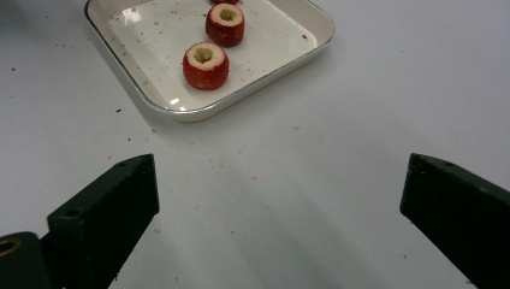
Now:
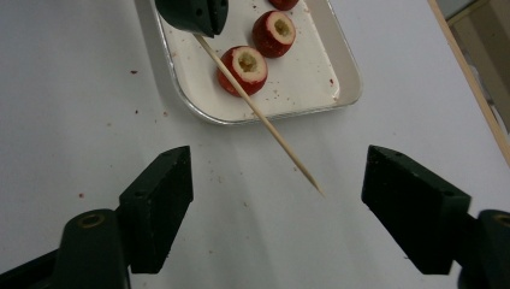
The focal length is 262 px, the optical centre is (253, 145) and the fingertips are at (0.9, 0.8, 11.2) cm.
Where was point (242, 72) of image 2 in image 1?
[200, 65]
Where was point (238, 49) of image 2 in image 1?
[191, 49]
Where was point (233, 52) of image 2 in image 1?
[187, 53]
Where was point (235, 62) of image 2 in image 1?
[190, 59]
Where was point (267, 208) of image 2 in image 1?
[279, 173]
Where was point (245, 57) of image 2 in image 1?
[201, 52]
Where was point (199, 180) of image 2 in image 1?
[199, 172]
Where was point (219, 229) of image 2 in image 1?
[234, 208]
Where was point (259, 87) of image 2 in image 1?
[224, 70]
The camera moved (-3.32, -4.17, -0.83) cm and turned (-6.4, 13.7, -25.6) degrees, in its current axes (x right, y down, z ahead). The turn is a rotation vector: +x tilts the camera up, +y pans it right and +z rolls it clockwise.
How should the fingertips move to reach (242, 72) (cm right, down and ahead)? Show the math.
In image 1: (200, 65)
Lens distortion: small
Without the rotation = (200, 65) rotated by (6.4, -13.7, 25.6) degrees = (181, -6)
Shift in y = -6 − 72 = -78 px
Pixels from centre = -6 − 145 = -151 px
Depth = (focal length × move down − pixels from centre × move ahead) ÷ shift = (262 × (-4.17) − (-151) × (-0.83)) ÷ (-78) = (-1092.54 − 125.33) ÷ (-78) = -1217.87 ÷ (-78) = 15.6 cm
Right of the camera = (x − centre x) × depth ÷ focal length = (242 − 253) × 15.6 ÷ 262 = -0.7 cm
Down from the camera = (y − centre y) × depth ÷ focal length = (72 − 145) × 15.6 ÷ 262 = -4.3 cm
From the fingertips = (right, down, depth) − fingertips = (-0.7, -4.3, 15.6) − (0.9, 0.8, 11.2) = (-1.6, -5.1, 4.4) cm
Between the fingers? no
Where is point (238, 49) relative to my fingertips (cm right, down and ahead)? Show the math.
In image 1: (191, 49)
Lens distortion: small
Without the rotation = (191, 49) rotated by (6.4, -13.7, 25.6) degrees = (179, -28)
Shift in y = -28 − 49 = -77 px
Pixels from centre = -28 − 145 = -173 px
Depth = (focal length × move down − pixels from centre × move ahead) ÷ shift = (262 × (-4.17) − (-173) × (-0.83)) ÷ (-77) = (-1092.54 − 143.59) ÷ (-77) = -1236.13 ÷ (-77) = 16.1 cm
Right of the camera = (x − centre x) × depth ÷ focal length = (238 − 253) × 16.1 ÷ 262 = -0.9 cm
Down from the camera = (y − centre y) × depth ÷ focal length = (49 − 145) × 16.1 ÷ 262 = -5.9 cm
From the fingertips = (right, down, depth) − fingertips = (-0.9, -5.9, 16.1) − (0.9, 0.8, 11.2) = (-1.8, -6.7, 4.9) cm
Between the fingers? no
